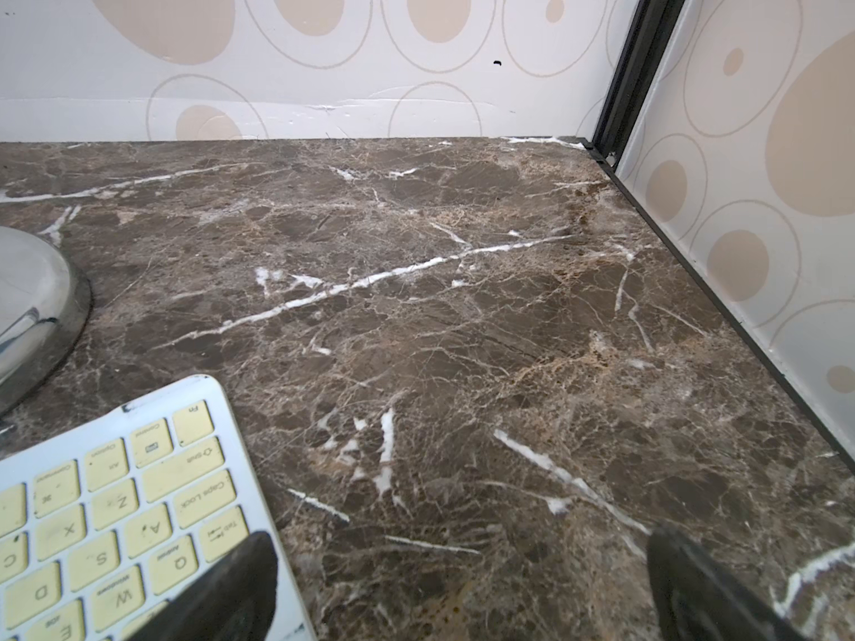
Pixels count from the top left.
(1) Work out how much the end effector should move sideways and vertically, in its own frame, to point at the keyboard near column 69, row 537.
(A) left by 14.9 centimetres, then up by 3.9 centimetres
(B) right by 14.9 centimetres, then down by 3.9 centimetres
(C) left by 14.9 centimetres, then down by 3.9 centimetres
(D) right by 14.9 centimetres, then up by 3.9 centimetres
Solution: C
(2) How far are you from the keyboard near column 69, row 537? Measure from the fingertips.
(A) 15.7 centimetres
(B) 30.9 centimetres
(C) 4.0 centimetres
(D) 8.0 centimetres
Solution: A
